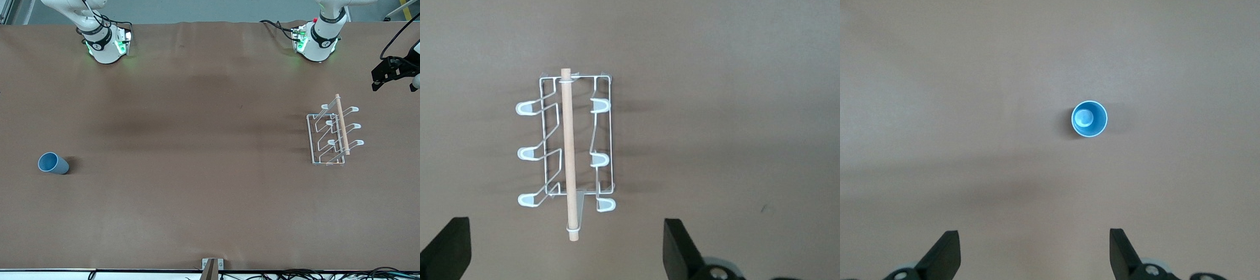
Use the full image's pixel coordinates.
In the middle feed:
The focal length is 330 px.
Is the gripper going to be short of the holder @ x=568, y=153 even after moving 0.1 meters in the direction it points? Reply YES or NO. YES
